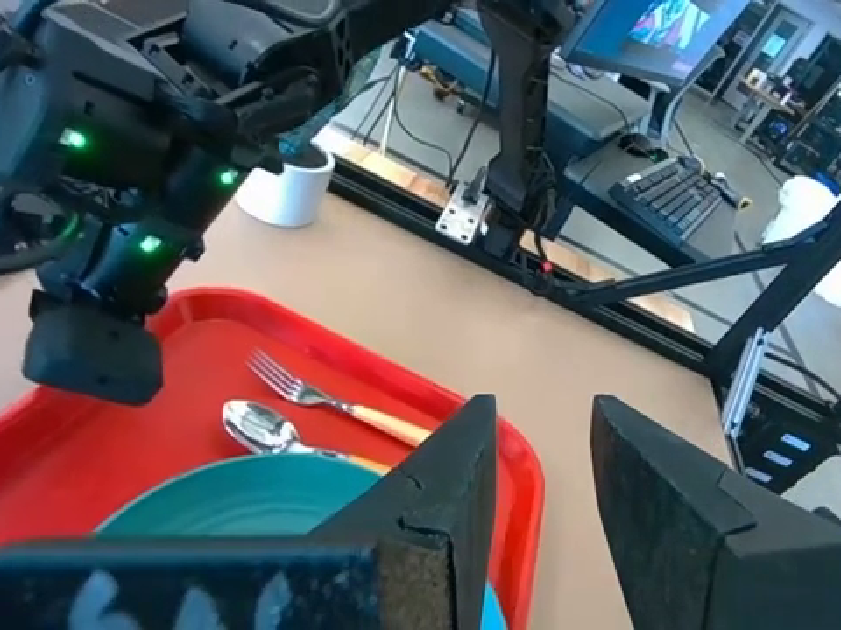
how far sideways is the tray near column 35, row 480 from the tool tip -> My estimate is 12.2 in left.
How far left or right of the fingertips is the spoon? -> I'd say 7.9 in left.
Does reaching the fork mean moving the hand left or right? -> Left, I think.
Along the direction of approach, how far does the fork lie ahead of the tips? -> Around 14.1 in forward.
